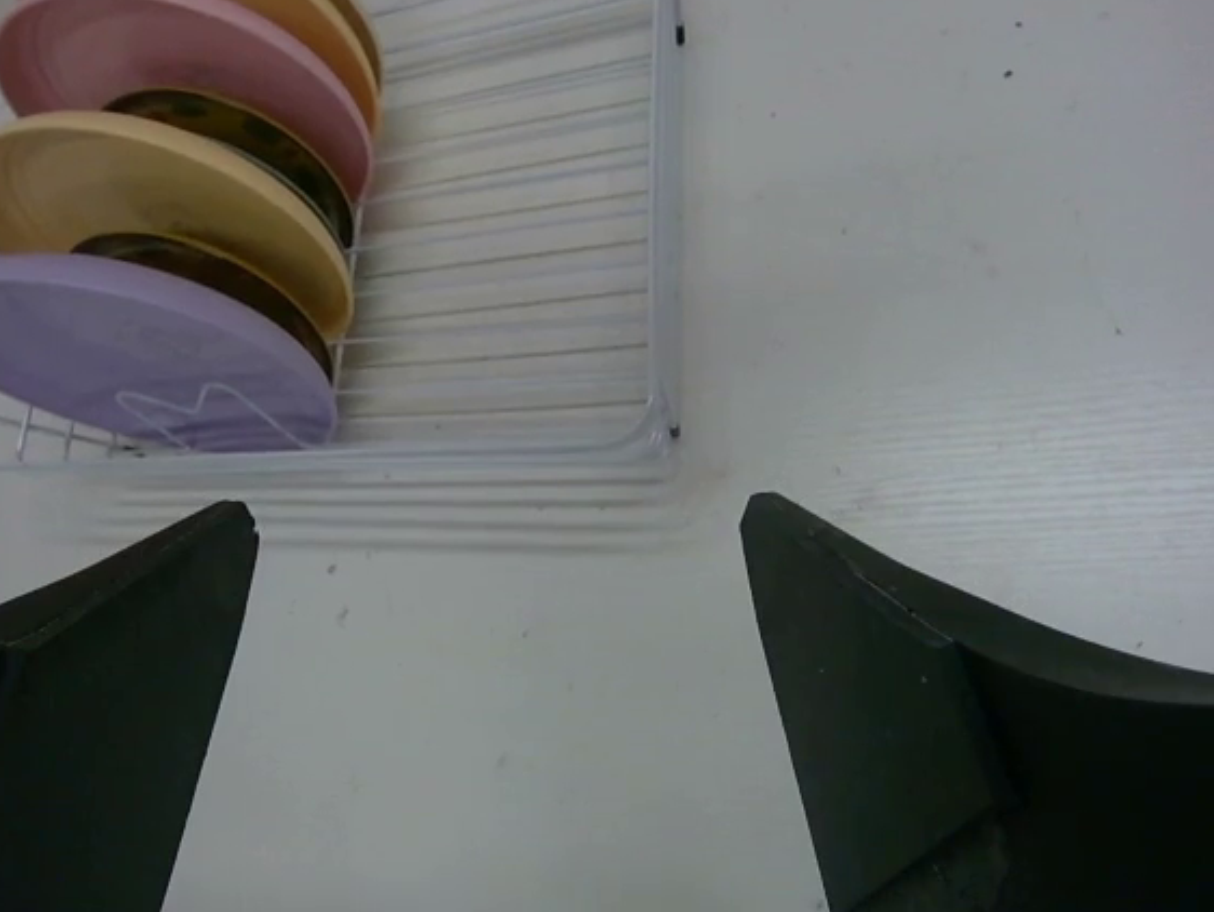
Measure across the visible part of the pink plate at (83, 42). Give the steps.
Physical size: about 17.9 cm
Opposite edges: (0, 24), (360, 115)
Size in pixels = sqrt((360 - 0)^2 + (115 - 24)^2) = 371 px
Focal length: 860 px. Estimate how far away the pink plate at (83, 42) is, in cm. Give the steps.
Distance from the camera = focal length * physical size / size in pixels = 860 * 17.9 / 371 = 41.5 cm
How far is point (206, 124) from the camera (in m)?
0.431
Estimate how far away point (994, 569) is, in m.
0.349
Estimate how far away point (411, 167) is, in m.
0.536
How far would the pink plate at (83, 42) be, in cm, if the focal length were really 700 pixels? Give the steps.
Distance from the camera = focal length * physical size / size in pixels = 700 * 17.9 / 371 = 33.8 cm
